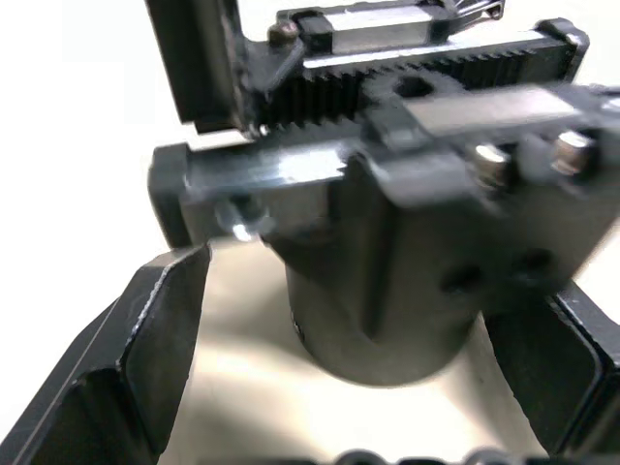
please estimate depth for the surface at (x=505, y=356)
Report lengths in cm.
7.9 cm
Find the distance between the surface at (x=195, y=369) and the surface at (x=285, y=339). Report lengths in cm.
2.3 cm
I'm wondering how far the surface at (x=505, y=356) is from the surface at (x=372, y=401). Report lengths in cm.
3.1 cm
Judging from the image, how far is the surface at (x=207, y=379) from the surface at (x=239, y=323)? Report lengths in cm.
1.6 cm
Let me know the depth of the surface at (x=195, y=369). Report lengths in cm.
9.1 cm
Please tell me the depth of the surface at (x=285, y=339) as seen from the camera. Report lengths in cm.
9.6 cm
